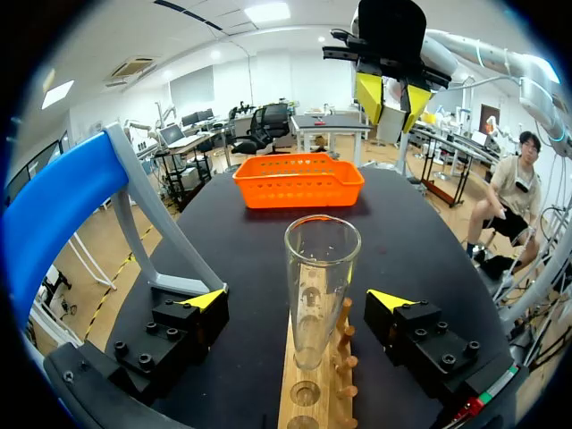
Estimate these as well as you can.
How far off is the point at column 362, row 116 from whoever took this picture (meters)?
Close to 4.113 m.

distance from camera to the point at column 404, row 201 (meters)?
Estimated at 0.446 m.

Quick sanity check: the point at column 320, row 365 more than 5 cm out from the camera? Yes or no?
yes

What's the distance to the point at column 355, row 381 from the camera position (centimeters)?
Close to 15.4 cm.

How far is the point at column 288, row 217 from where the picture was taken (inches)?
Somewhere near 16.3 in.

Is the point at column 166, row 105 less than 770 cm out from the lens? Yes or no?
yes

